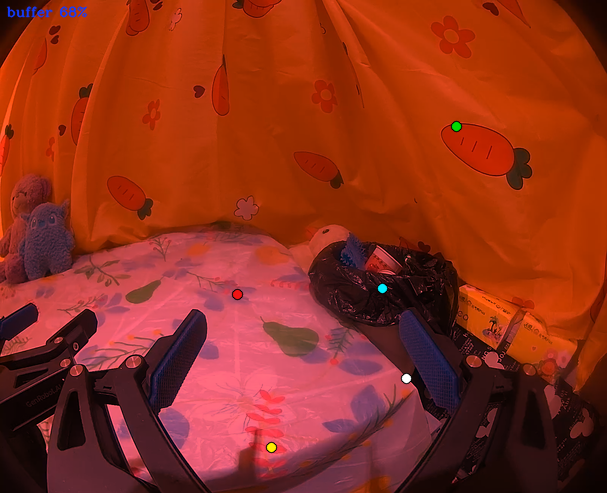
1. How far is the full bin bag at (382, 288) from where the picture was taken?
29 centimeters
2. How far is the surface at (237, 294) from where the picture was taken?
39 centimeters
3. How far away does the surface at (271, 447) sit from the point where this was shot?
15 centimeters
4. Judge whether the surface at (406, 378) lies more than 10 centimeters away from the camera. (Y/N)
Y
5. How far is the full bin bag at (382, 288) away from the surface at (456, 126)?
30 centimeters
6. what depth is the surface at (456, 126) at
29 centimeters
